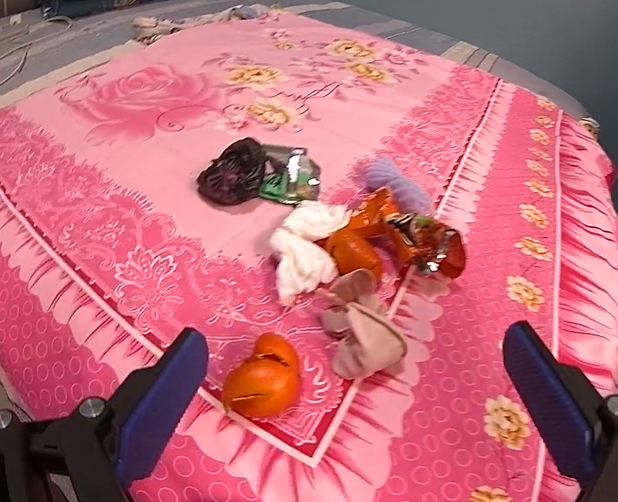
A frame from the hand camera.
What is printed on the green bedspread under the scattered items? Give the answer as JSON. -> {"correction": "the bedspread is pink, not green", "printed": "flowers and lace-like patterns"}
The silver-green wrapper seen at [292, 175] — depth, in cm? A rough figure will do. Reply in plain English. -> Close to 42 cm.
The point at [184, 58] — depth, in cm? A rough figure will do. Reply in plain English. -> Close to 71 cm.
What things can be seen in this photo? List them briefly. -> Orange peel, wrappers, crumpled cloth or tissue, a dark bundle, floral bedding, gripper fingers
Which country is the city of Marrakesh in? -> Marrakesh is in Morocco.
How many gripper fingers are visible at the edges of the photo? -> Two
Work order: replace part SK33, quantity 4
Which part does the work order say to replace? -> SK33
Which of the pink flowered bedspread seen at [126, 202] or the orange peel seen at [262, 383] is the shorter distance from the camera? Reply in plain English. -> The orange peel is the nearer one.
